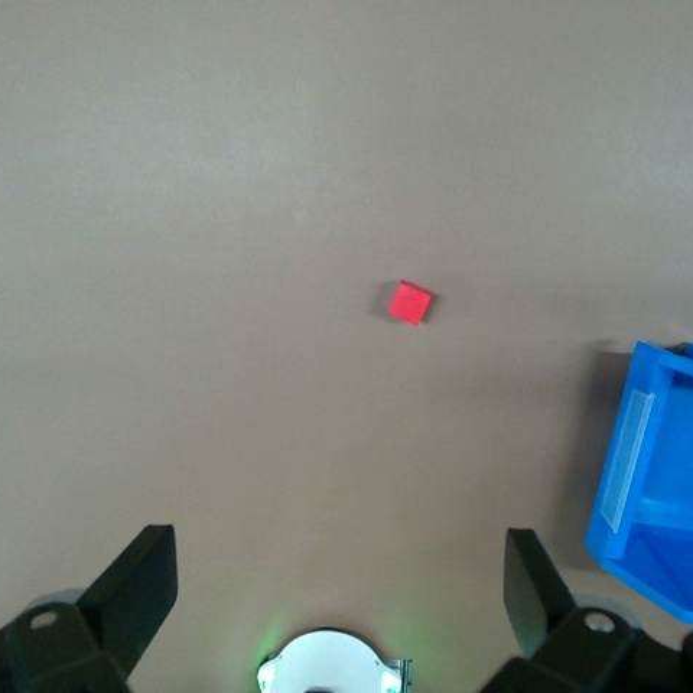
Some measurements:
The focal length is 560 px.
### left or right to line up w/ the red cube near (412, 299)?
right

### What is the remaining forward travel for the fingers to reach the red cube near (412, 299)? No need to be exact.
0.44 meters

